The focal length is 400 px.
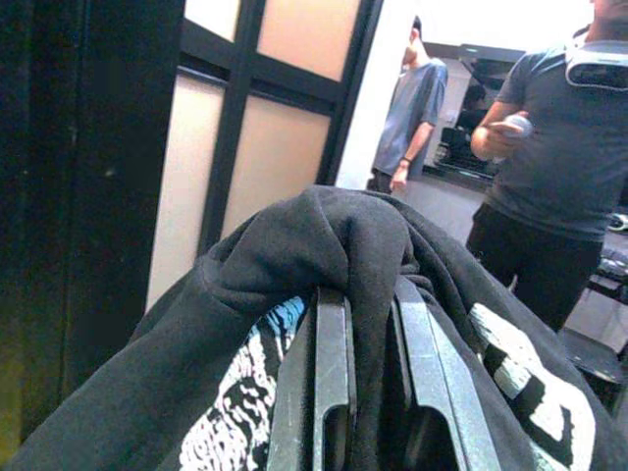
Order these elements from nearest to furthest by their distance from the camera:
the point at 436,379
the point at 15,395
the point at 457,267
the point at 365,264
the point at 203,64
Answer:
1. the point at 436,379
2. the point at 365,264
3. the point at 457,267
4. the point at 15,395
5. the point at 203,64

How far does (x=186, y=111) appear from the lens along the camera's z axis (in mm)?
752

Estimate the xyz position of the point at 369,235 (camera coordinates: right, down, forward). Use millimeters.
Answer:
(13, 0, 95)

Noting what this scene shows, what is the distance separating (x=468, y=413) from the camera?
0.210ft

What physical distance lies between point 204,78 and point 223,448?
0.78 metres

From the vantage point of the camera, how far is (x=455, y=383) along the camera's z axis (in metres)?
0.07

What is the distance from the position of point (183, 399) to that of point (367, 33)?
1.07m

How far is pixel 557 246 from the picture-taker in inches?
42.07

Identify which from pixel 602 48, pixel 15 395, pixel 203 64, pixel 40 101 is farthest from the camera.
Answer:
pixel 602 48

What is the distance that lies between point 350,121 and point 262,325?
107.0 centimetres

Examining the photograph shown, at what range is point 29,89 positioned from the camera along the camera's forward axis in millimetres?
292

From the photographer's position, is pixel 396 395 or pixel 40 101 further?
pixel 40 101

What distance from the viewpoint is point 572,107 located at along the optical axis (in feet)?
3.24

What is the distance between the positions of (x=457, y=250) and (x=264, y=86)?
84.1cm

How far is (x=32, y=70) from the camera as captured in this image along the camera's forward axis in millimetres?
289

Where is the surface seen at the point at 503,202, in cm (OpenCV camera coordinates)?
(55.2, -8.8, 113.6)

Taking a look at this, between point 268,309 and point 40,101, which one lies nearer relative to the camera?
point 268,309

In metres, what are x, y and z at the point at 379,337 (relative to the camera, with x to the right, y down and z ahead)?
(0.014, 0.021, 0.081)

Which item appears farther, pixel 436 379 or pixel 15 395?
pixel 15 395

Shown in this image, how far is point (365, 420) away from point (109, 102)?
358 millimetres

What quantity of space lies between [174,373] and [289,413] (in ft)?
0.17

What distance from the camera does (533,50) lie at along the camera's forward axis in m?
1.08

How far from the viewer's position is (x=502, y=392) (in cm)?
9.3
